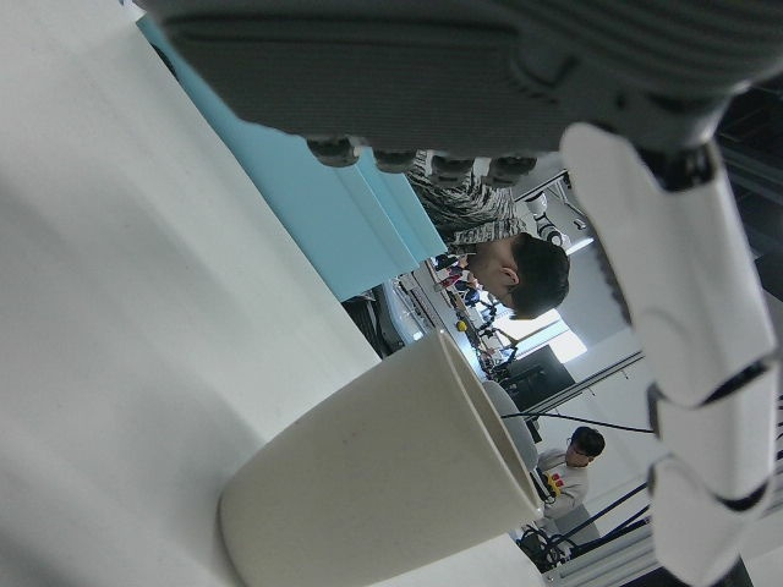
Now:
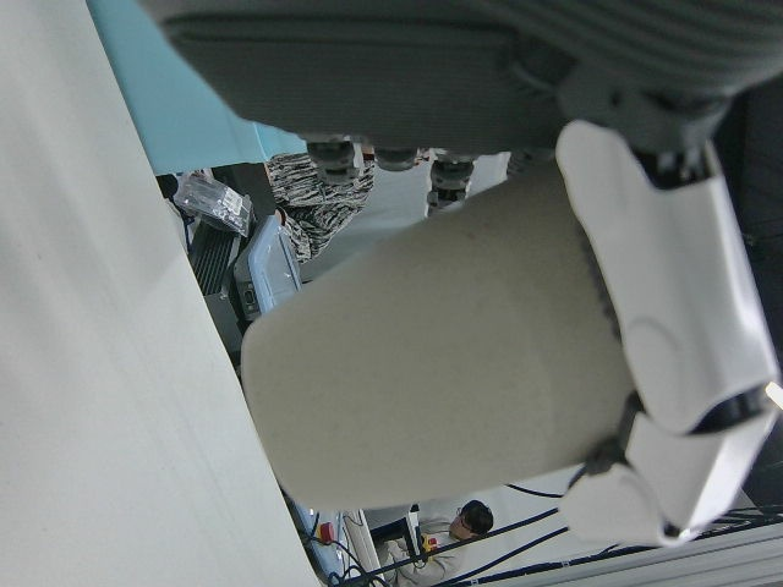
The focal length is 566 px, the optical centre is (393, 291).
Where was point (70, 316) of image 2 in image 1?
hidden
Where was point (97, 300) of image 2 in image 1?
hidden
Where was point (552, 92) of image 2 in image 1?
on the gripper
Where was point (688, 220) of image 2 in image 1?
moved
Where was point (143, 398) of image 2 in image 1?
hidden
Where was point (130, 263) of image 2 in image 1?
hidden
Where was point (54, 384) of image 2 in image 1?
hidden
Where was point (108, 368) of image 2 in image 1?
hidden
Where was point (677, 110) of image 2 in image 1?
on the gripper
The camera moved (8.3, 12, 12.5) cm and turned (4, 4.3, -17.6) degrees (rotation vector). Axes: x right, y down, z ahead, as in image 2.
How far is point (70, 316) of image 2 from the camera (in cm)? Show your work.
Match in image 1: hidden, so can't triangulate
Depth ~ 29.7 cm
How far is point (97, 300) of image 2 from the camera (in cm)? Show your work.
Match in image 1: hidden, so can't triangulate
Depth ~ 32.5 cm
